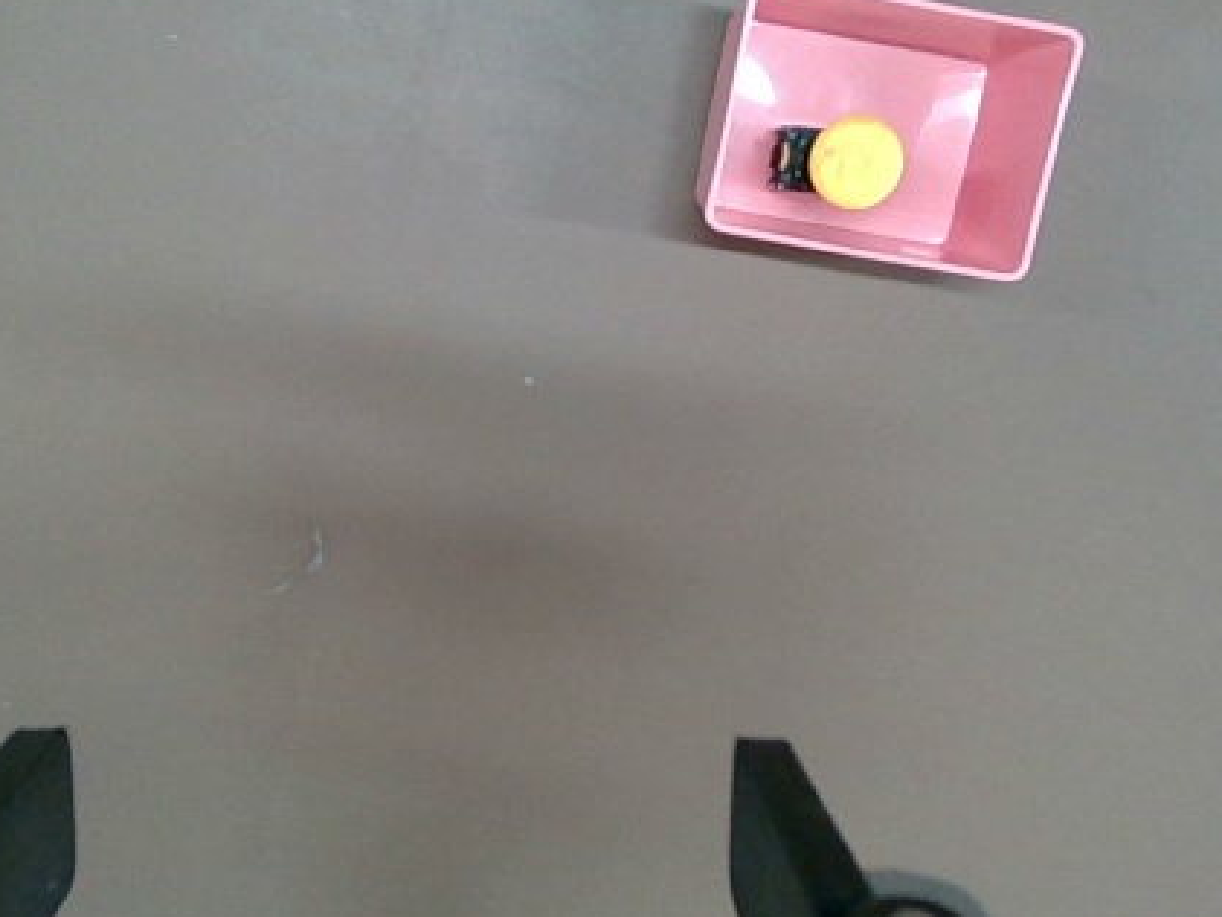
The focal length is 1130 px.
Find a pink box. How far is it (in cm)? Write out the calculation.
Location: (1005, 166)
Edges: (715, 97), (1052, 161)
Apparent size = √((1052 - 715)² + (161 - 97)²) = 343 px
True size ≈ 15.0 cm
Depth = focal length × true size / apparent size = 1130 × 15.0 / 343 = 49.4 cm
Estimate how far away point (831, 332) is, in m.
0.565
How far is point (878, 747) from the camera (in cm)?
60.5
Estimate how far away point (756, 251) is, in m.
0.556
